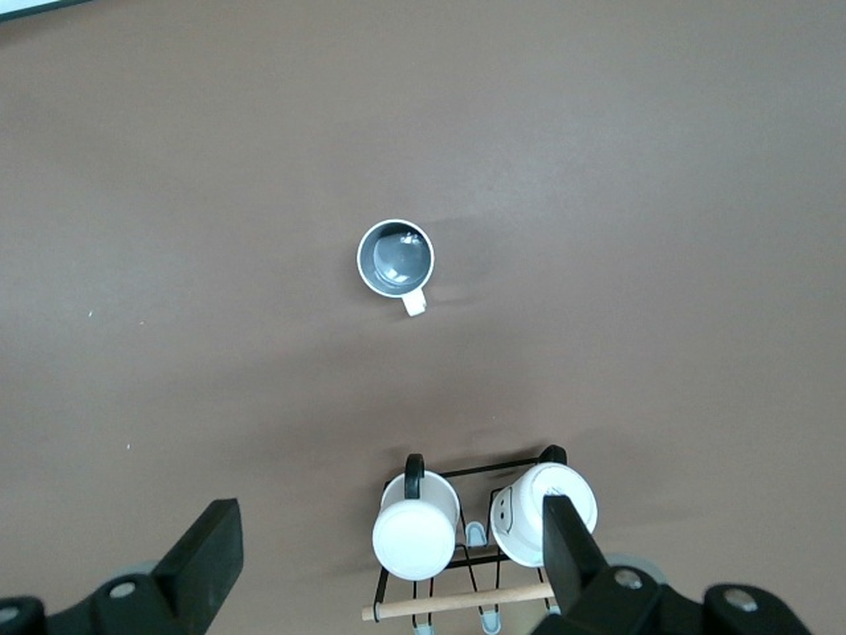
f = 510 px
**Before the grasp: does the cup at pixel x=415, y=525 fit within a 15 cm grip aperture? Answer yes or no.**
yes

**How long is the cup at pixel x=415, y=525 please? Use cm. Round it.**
12 cm

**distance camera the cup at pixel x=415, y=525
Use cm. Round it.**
53 cm

